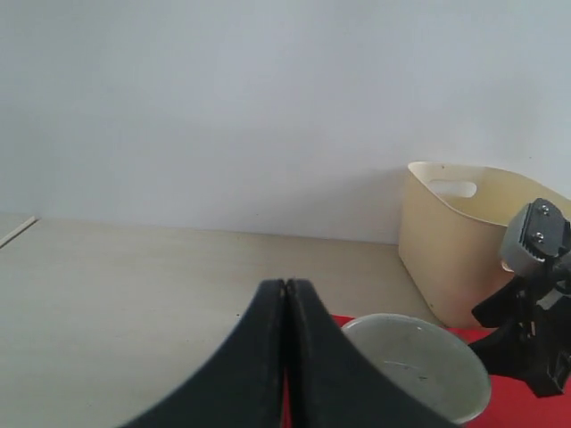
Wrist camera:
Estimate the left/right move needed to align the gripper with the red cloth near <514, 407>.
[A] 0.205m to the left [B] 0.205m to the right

[B] 0.205m to the right

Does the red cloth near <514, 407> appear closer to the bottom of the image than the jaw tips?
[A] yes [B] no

[A] yes

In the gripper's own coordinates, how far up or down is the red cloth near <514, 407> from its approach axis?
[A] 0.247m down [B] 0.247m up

[A] 0.247m down

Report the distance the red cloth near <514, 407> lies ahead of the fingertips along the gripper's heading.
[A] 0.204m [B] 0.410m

[A] 0.204m

